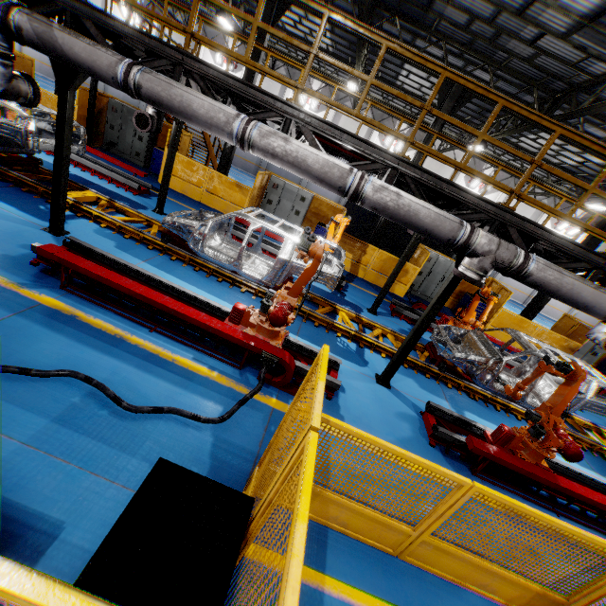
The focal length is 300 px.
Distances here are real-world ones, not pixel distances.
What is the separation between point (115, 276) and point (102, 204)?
473 cm

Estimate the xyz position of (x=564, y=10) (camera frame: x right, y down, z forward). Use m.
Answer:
(6.57, -7.34, 7.61)

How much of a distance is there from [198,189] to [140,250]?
22.5 ft

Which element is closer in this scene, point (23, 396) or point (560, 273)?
point (23, 396)

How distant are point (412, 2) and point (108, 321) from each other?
13.4 metres

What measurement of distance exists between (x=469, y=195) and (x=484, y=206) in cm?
34

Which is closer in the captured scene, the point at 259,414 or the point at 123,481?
the point at 123,481

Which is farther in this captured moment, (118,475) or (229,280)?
(229,280)

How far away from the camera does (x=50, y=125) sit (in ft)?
28.1

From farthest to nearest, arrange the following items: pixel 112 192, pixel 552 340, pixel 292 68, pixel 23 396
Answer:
pixel 292 68, pixel 552 340, pixel 112 192, pixel 23 396

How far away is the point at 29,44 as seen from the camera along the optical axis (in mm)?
4859

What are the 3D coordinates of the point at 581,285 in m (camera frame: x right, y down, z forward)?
(4.61, -0.29, 5.00)

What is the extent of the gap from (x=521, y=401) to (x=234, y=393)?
7.40 metres

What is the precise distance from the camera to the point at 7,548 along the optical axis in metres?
2.45

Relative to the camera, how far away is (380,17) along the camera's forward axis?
38.7ft

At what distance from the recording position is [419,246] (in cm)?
1460

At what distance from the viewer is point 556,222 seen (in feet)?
85.8

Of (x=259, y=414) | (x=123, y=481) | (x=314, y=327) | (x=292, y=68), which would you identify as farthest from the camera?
(x=292, y=68)

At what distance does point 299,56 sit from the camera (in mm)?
21219

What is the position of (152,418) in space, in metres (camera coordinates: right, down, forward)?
(-1.93, 1.48, 3.91)

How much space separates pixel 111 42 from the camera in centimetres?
810

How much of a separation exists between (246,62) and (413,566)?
758 centimetres

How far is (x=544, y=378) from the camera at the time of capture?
29.3 feet
